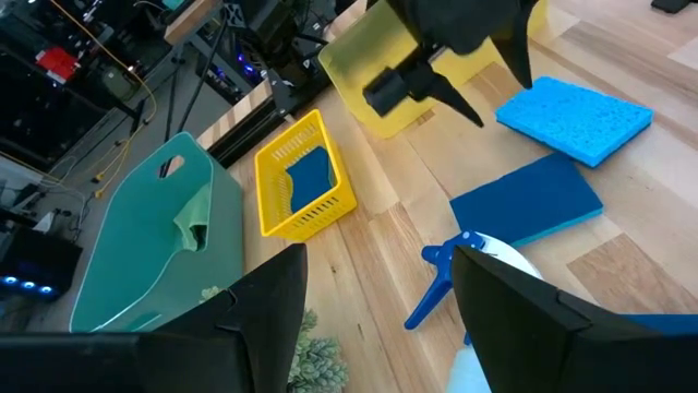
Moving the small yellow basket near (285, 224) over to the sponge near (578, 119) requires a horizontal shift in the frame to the right.
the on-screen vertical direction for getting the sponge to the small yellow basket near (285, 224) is down
